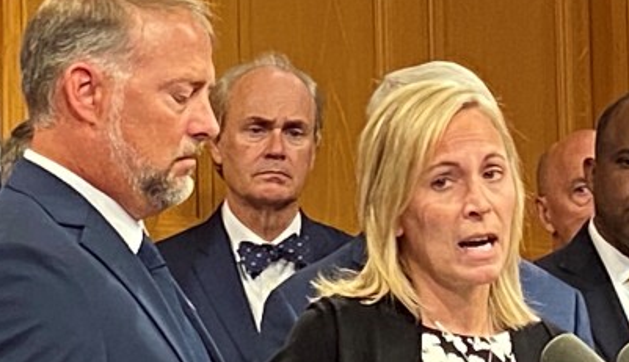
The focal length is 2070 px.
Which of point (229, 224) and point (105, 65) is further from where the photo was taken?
point (229, 224)

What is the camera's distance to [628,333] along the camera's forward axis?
4.33 meters

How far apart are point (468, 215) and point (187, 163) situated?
0.54 metres

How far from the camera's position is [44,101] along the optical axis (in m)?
2.76

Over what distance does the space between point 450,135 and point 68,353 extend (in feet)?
2.91

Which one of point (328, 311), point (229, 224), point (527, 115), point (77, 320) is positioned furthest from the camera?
point (527, 115)

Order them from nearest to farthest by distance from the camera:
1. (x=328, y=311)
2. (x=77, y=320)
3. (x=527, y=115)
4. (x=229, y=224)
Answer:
(x=77, y=320)
(x=328, y=311)
(x=229, y=224)
(x=527, y=115)

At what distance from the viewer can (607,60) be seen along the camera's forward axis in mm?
6406

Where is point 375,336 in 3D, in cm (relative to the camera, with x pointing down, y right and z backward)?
(23, 9, -302)

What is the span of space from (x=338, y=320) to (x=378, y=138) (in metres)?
0.31

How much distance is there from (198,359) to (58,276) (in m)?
0.26

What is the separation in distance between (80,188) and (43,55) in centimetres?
20

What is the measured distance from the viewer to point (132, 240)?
8.87ft

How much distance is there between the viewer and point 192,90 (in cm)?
276

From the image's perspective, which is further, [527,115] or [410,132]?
[527,115]

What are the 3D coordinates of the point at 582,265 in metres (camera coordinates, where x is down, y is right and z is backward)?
(0.18, 0.58, -4.46)

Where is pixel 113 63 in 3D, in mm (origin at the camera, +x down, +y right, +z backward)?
(-153, -261, -2720)

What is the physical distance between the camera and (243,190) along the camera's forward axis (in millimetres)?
4759

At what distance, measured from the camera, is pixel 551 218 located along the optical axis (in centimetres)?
566

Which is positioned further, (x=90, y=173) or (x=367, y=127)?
(x=367, y=127)

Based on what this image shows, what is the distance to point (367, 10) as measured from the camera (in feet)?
19.6

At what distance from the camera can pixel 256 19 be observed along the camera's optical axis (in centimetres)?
575

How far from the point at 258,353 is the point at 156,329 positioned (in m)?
1.83
